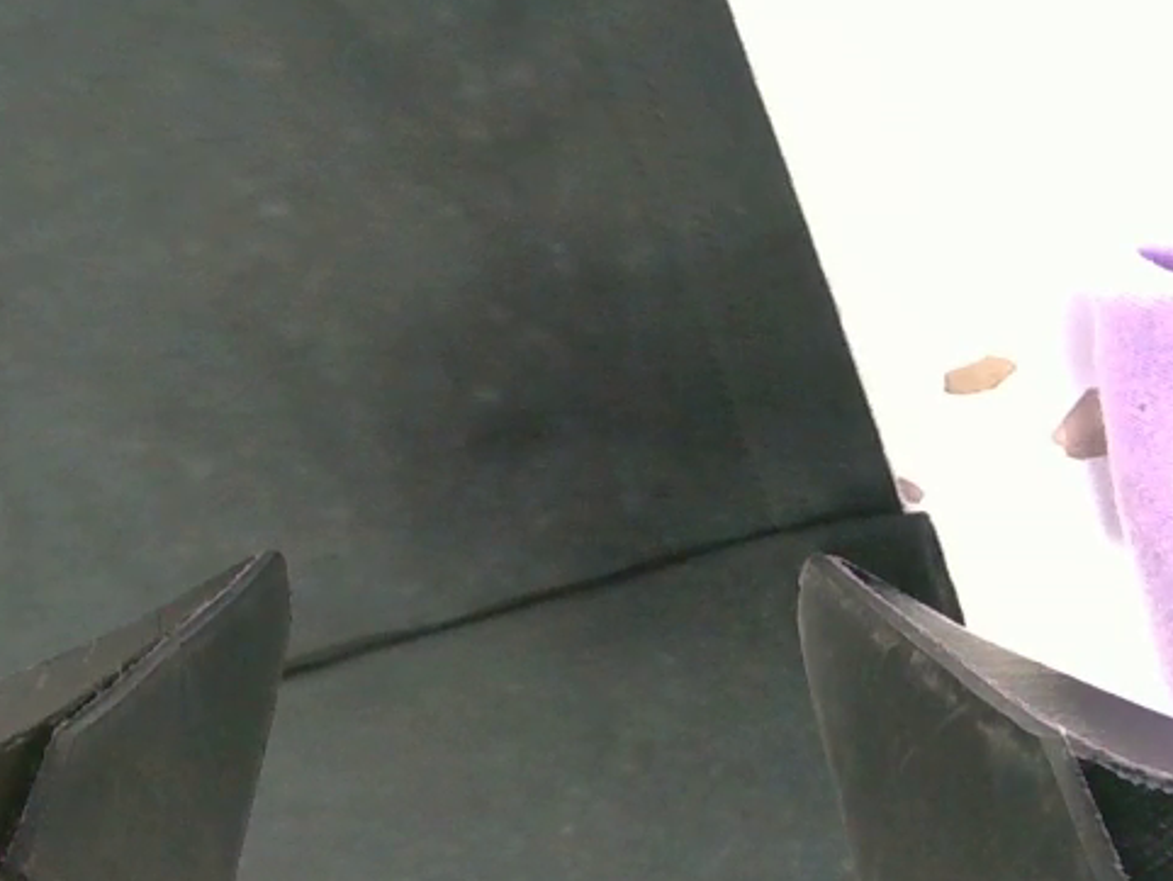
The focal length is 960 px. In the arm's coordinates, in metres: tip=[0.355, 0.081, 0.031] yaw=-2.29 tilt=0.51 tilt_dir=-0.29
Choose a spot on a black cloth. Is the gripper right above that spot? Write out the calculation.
Black cloth: pixel (361, 229)
Going straight down, the gripper lands at: (569, 518)
Error right in the picture ≈ -0.034 m
Error up in the picture ≈ 0.049 m
Picture right, in the arm's axes = (cos(yaw), sin(yaw)) = (cos(-2.29), sin(-2.29)) = (-0.659, -0.752)
Picture up, in the arm's axes = (-sin(yaw), cos(yaw)) = (0.752, -0.659)
Move = error right * picture right + error up * picture up = -0.034 * (-0.659, -0.752) + 0.049 * (0.752, -0.659) = (0.059, -0.007) m
Goal = tip + move = (0.355, 0.081) + (0.059, -0.007) = (0.414, 0.074) m
Length of the move = sqrt(0.059^2 + (-0.007)^2) = 0.059 m
Lined up (within 0.02 m)? 0.059 >= 0.02, so no
